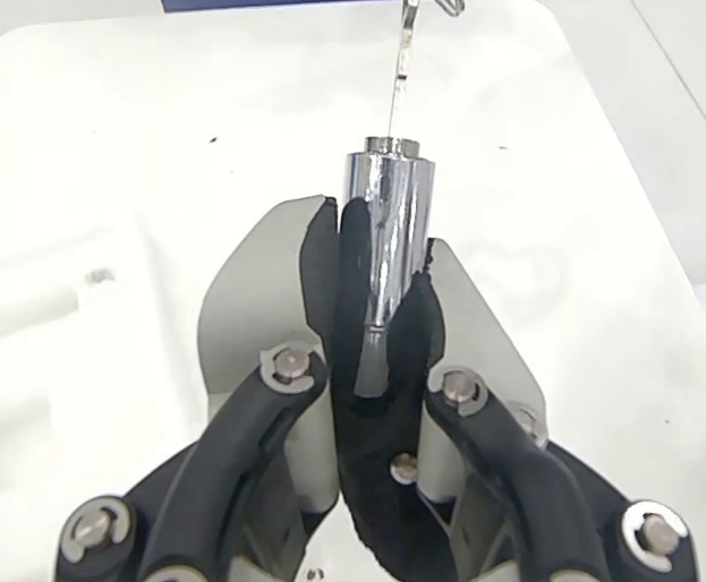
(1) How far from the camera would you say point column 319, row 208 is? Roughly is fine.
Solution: 11 cm
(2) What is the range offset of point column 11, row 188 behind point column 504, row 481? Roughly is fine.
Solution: 37 cm
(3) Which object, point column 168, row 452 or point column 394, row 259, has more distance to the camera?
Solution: Point column 168, row 452
